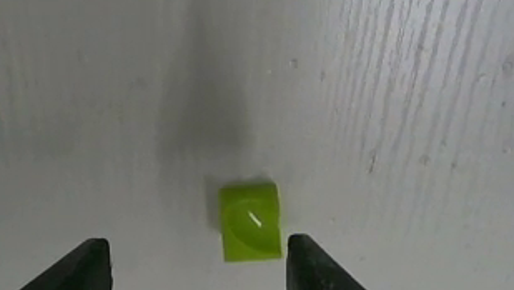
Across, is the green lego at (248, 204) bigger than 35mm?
No
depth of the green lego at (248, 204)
About 177mm
